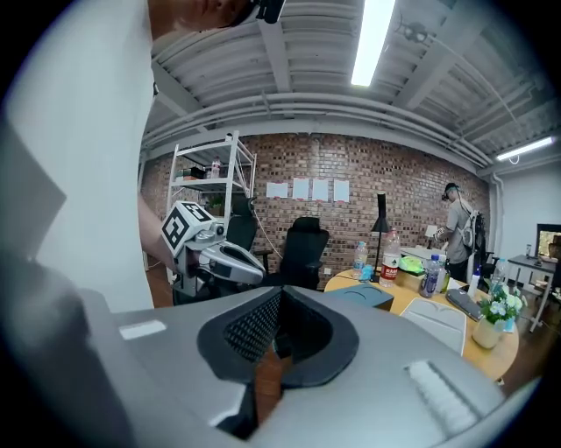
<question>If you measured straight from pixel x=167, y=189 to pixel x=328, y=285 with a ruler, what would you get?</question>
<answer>10.4 feet</answer>
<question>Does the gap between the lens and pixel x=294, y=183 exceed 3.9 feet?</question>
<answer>yes</answer>
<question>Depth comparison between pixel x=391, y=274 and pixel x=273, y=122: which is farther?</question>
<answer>pixel x=273, y=122</answer>
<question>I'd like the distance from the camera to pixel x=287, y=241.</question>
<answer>5.1 feet</answer>
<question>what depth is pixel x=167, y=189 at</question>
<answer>7.2 feet</answer>
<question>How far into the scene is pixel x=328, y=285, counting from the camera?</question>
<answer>2.1 feet</answer>
